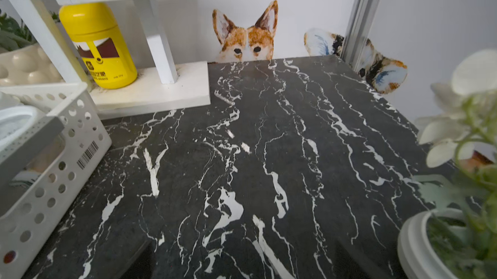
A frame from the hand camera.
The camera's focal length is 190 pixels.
how much further forward from the gripper tips to the yellow bottle seen at <89, 22>
I need it in cm. Answer: 26.1
To get the tool pointing straight at the yellow bottle seen at <89, 22>, which way do I go and by how much? I need it in cm. Use signs: + is right and up. Answer: [-23.2, 11.0]
how far sideways is the white plastic basket seen at <29, 233> from the tool tip
I need it in cm. Count right as positive. Answer: -18.7
How much distance separates the camera from the white plastic basket seen at <29, 233>? I need it in cm. Answer: 16.4
